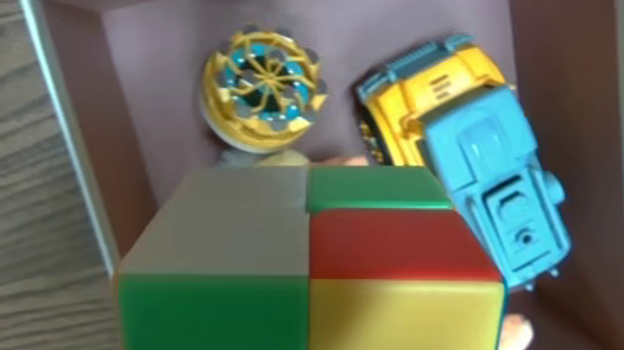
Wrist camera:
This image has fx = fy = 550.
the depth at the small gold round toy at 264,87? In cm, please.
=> About 22.3 cm
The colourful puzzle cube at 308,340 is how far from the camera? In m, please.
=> About 0.067 m
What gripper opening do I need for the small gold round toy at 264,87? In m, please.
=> About 0.052 m
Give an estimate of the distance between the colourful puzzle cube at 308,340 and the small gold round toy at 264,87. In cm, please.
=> About 17.0 cm
